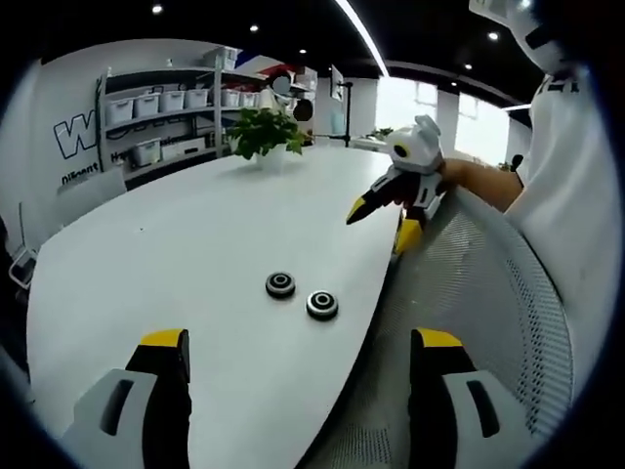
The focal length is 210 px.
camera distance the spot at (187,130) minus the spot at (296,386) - 210.3cm
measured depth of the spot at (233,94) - 216.9cm
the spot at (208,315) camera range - 25.4cm
